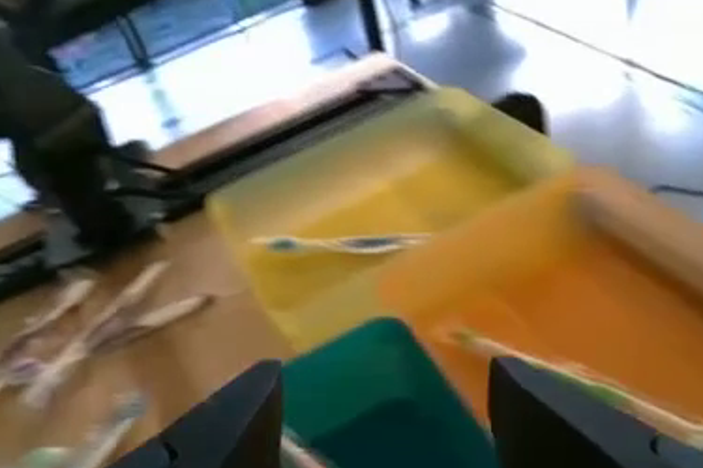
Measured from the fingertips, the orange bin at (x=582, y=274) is 376 millimeters away.
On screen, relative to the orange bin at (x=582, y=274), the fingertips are lower.
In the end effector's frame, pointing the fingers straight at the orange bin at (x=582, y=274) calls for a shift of 167 millimeters right and 101 millimeters down.
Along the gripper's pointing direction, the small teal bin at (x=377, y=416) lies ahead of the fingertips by 245 millimeters.
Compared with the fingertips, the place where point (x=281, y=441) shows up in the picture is lower.
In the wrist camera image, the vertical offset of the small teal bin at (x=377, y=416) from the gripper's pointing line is 172 millimeters down.
